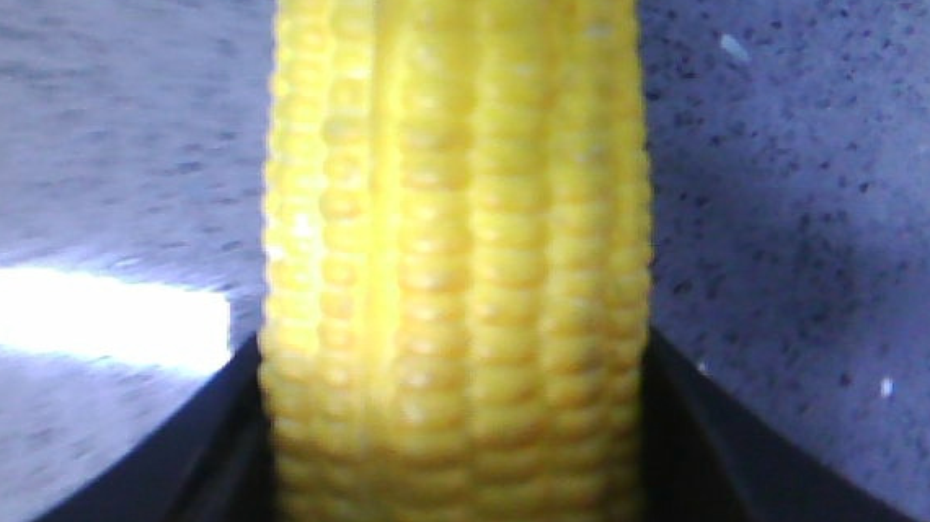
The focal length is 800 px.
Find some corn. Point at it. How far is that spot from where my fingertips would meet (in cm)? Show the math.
Where the fingertips would meet: at (454, 389), depth: about 11.7 cm
Corn: at (459, 167), depth: about 8.0 cm
Forward = object depth - fingertip depth = 8.0 - 11.7 = -3.7 cm
Right of the fingertips: about 0.0 cm
Down from the fingertips: about -3.2 cm
Total distance = sqrt(forward^2 + right^2 + down^2) = sqrt((-3.7)^2 + 0.0^2 + (-3.2)^2) = 4.9 cm
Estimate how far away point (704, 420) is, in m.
0.084
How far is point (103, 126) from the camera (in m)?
0.170
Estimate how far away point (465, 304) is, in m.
0.080
